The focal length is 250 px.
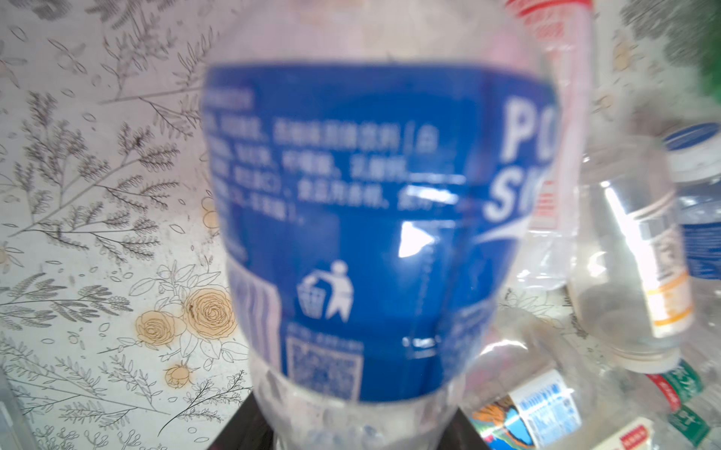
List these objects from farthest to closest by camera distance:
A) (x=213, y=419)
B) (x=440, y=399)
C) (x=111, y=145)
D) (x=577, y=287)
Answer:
(x=213, y=419)
(x=577, y=287)
(x=111, y=145)
(x=440, y=399)

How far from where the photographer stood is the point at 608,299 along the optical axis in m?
0.164

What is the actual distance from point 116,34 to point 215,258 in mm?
134

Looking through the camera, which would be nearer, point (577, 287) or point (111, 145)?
point (111, 145)

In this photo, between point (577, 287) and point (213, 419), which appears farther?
point (213, 419)

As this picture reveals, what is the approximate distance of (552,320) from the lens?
21.2 centimetres

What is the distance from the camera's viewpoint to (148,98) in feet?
0.504

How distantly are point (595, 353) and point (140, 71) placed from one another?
398mm

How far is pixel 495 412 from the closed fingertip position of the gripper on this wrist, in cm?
10.5

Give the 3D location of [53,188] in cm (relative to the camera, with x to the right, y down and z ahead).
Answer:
(-18.7, -2.9, 15.9)

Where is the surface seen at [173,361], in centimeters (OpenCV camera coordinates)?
(-13.3, 8.8, 19.0)

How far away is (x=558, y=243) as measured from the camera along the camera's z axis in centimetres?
12.6

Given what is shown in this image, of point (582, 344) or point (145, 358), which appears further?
point (582, 344)

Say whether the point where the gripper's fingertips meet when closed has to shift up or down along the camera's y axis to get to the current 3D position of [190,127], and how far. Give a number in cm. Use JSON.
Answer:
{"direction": "up", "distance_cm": 11.6}

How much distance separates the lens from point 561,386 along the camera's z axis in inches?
5.50

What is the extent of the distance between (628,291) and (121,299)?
0.331 m

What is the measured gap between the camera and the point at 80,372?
0.608 ft

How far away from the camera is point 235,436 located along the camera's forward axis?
63mm

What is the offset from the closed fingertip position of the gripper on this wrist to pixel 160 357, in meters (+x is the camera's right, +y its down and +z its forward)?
(-0.141, 0.033, 0.094)

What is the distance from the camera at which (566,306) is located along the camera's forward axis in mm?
211

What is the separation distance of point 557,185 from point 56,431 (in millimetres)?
375

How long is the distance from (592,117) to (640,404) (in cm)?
18.8

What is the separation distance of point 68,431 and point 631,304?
1.337 feet

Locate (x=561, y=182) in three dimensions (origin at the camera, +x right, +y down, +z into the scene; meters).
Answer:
(0.105, -0.025, 0.125)

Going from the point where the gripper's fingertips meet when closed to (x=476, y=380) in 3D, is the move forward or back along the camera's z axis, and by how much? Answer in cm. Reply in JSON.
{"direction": "forward", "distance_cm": 6.1}

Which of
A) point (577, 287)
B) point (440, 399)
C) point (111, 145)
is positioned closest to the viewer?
point (440, 399)

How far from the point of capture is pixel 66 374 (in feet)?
0.606
